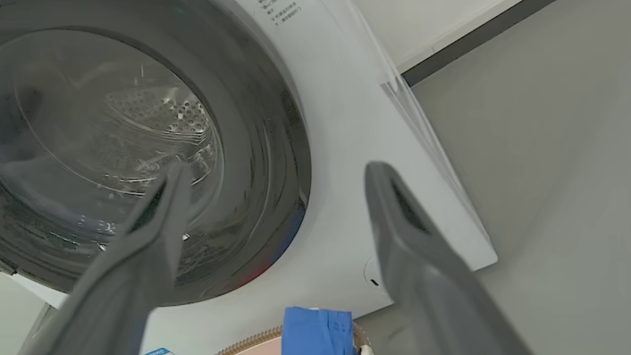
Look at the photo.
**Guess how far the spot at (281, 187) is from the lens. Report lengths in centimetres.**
48.2 centimetres.

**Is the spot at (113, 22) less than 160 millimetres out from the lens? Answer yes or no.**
No.

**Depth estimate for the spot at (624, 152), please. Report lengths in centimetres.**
67.8 centimetres.

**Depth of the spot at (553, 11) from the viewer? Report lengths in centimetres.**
99.1 centimetres.

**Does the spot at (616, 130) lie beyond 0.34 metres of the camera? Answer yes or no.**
Yes.

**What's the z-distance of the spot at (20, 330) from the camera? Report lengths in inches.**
50.5 inches.

